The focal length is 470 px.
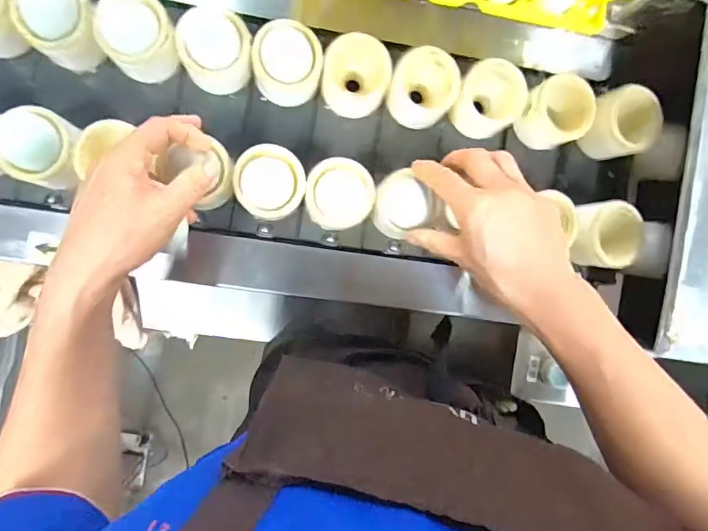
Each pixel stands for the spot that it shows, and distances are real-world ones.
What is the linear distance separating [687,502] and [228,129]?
463 millimetres

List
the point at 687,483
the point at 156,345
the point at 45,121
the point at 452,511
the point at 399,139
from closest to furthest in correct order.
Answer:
1. the point at 452,511
2. the point at 687,483
3. the point at 45,121
4. the point at 399,139
5. the point at 156,345

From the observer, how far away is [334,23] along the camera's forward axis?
1.538 feet

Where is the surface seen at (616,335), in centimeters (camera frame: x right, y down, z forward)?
(18.0, 4.8, 31.7)

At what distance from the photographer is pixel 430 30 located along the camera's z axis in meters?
0.501

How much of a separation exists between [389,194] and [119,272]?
22.0 cm

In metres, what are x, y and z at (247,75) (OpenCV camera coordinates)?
(-0.098, -0.176, 0.441)

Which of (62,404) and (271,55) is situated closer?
(62,404)

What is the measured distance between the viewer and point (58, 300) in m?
0.312

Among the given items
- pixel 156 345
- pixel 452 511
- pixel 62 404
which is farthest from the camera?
pixel 156 345

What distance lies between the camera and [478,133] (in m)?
0.459

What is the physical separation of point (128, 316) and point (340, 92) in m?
0.464

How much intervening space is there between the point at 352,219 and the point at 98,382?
23.5 cm

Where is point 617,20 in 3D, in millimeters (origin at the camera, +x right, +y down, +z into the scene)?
(258, -240, 453)

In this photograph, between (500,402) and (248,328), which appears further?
(248,328)

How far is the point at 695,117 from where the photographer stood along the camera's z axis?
39.8cm

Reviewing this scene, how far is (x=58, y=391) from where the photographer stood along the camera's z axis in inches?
12.54

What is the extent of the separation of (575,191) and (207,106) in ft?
1.226

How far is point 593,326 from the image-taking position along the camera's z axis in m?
0.317

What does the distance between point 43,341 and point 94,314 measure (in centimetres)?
3.4

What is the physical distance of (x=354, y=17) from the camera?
1.564 ft

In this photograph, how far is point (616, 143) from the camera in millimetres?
431

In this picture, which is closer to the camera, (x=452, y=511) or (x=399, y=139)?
(x=452, y=511)
